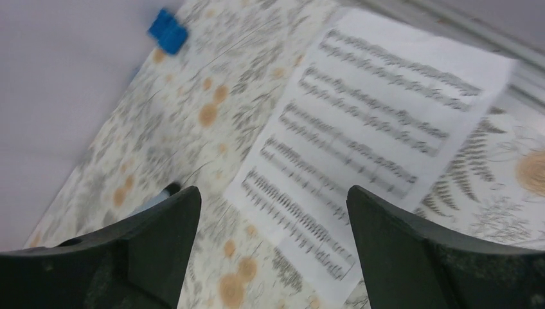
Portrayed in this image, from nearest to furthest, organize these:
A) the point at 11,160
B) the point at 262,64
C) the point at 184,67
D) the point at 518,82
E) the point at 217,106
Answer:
the point at 518,82, the point at 262,64, the point at 217,106, the point at 184,67, the point at 11,160

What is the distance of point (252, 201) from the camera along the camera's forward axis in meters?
0.379

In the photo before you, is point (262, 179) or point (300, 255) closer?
point (300, 255)

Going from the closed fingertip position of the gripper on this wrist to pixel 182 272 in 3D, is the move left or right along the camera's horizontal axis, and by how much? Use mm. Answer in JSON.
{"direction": "left", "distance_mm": 40}

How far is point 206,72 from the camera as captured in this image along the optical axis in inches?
18.40

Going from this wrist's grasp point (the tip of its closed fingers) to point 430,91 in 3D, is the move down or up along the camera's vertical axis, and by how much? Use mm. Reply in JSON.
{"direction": "up", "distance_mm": 87}

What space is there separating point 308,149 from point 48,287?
0.310 m

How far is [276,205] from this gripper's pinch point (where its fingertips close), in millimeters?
214

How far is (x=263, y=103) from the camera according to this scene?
1.301 feet

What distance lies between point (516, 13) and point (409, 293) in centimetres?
31.0

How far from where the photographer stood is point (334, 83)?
1.125ft

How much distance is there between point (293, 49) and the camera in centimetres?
38.4

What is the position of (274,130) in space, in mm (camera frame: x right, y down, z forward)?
(-1, -37, 378)

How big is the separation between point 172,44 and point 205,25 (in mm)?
70

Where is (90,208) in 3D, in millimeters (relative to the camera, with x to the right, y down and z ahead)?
(-396, 109, 590)

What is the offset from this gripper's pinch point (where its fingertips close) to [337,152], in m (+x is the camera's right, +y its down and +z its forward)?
(0.075, -0.024, 0.178)

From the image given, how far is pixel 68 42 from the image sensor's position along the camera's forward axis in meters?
0.478

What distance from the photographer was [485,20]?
0.273m

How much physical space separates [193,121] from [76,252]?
1.386ft

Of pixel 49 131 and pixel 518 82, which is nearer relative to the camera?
pixel 518 82

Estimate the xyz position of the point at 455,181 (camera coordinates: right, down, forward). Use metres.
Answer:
(0.173, 0.023, 0.263)

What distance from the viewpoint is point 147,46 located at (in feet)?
1.840

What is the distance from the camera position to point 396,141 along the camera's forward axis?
0.971 feet

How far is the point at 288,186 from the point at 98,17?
0.446 metres

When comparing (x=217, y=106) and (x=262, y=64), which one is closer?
(x=262, y=64)

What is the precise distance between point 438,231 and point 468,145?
22.6cm

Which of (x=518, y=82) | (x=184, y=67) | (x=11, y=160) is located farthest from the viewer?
(x=11, y=160)
